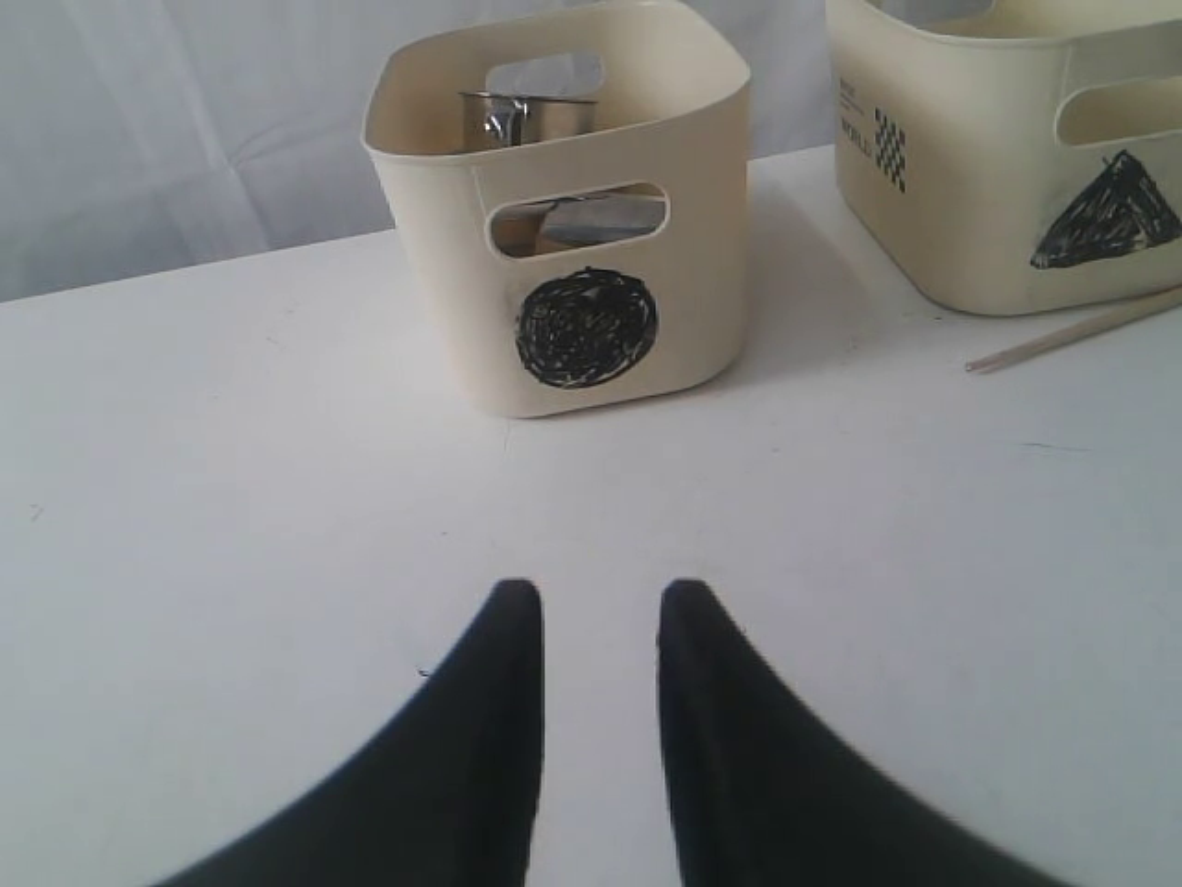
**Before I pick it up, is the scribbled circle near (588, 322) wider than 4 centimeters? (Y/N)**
Y

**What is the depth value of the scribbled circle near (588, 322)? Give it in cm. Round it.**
From where the picture was taken, the scribbled circle near (588, 322) is about 43 centimeters away.

